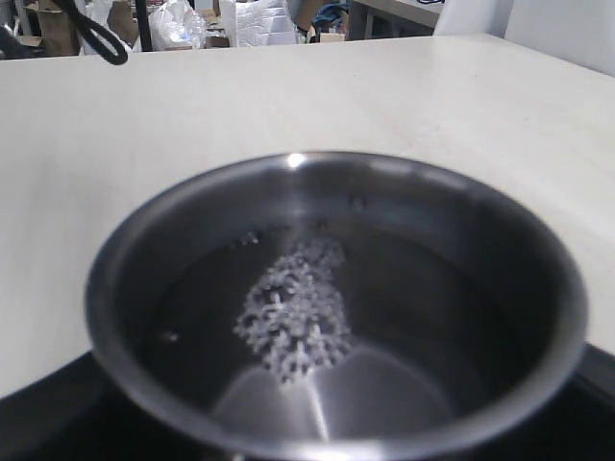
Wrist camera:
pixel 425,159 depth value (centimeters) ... 30.9
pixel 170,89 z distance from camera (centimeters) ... 40.5
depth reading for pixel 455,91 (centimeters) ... 43.2
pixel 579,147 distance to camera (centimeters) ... 33.5
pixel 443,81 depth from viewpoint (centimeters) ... 46.0
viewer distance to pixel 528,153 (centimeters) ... 32.4
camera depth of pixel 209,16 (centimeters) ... 333.8
